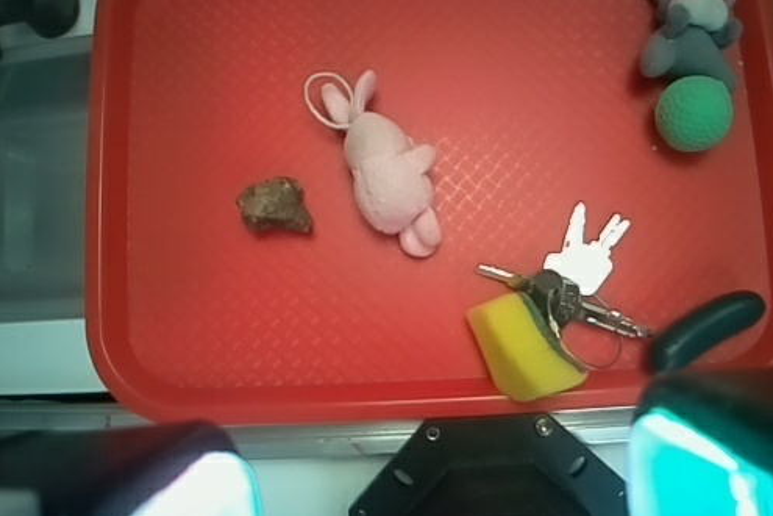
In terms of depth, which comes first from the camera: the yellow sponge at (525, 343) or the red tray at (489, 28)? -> the yellow sponge
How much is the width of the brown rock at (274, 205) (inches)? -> 1.4 inches
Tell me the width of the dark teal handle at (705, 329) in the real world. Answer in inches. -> 0.9 inches
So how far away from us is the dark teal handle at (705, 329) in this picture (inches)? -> 11.2 inches
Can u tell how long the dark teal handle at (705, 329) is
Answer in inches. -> 2.9 inches
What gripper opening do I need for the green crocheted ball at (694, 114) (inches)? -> 1.7 inches
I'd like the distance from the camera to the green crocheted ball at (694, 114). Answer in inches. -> 10.9 inches
